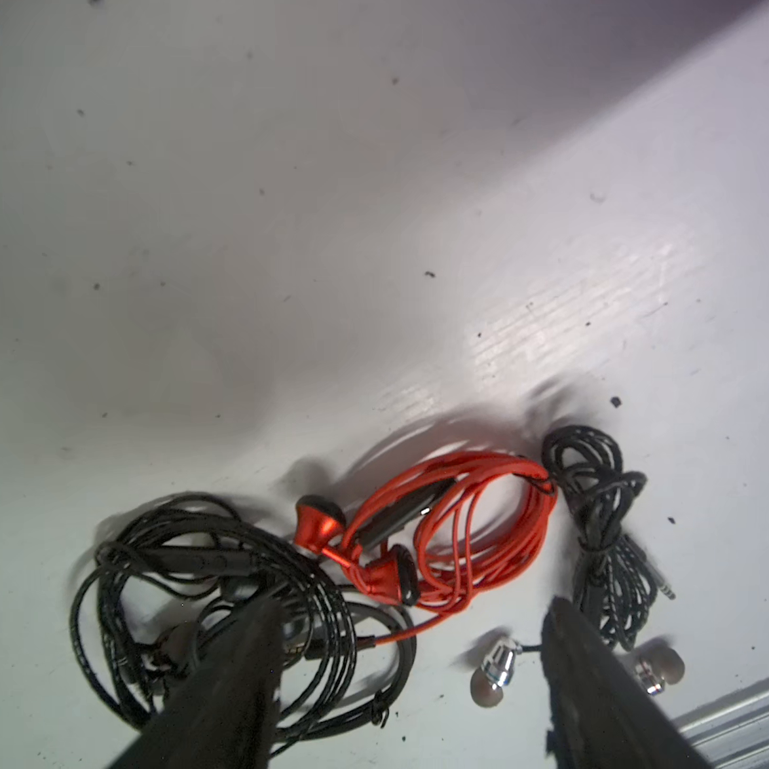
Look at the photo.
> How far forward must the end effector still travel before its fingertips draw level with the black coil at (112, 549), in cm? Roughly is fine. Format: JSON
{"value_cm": 3}
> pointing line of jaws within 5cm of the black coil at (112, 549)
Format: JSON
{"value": false}
